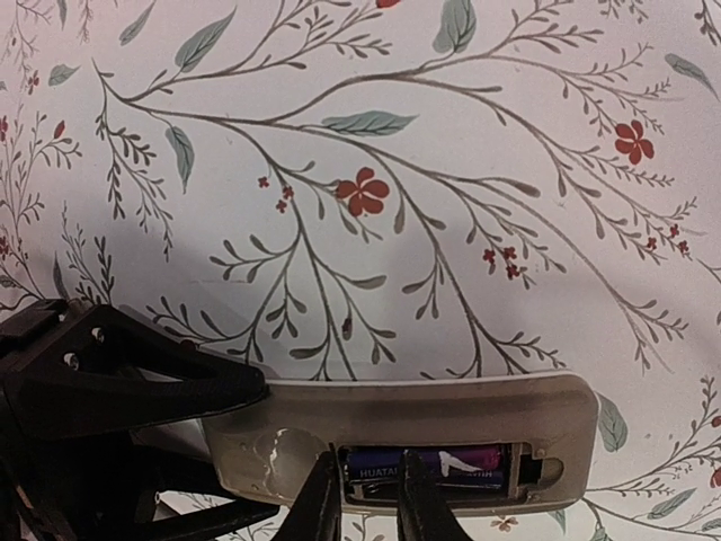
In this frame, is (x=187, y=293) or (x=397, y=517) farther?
(x=187, y=293)

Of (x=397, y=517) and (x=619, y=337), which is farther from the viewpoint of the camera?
(x=619, y=337)

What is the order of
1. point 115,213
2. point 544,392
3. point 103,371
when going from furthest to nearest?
point 115,213, point 103,371, point 544,392

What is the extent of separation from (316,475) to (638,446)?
0.12m

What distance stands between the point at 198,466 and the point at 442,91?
17.3 cm

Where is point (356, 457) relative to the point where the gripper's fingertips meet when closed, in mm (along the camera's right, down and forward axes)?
(-3, 2, 8)

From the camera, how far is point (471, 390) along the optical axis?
0.328 feet

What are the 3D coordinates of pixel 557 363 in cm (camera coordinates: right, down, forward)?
(6.2, 3.0, 10.9)

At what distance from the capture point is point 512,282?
10.9 cm

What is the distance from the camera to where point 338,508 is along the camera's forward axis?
6.6 cm

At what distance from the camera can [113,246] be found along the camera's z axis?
0.468 ft

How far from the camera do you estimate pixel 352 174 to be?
0.12 meters

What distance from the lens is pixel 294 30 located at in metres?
0.11

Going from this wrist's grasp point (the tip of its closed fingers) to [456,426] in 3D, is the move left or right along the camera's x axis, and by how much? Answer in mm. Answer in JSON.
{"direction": "right", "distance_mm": 25}

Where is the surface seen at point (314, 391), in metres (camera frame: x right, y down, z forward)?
(-0.014, 0.037, 0.112)

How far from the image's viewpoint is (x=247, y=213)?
126 millimetres

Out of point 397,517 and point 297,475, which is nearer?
point 397,517

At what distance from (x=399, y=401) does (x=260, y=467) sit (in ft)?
0.18

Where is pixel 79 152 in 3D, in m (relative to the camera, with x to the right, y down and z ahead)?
(-0.134, -0.055, 0.143)

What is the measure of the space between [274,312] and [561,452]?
0.332 ft

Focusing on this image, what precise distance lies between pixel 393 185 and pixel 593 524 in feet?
0.50

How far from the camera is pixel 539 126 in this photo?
0.10 meters

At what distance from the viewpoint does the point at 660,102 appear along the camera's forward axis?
0.09m

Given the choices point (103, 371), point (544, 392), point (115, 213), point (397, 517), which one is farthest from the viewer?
point (115, 213)

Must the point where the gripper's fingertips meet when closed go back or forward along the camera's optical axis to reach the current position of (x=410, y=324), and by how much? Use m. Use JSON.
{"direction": "forward", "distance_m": 0.025}

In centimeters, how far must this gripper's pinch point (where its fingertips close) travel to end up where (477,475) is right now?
3.2

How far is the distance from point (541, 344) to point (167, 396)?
11.4 centimetres
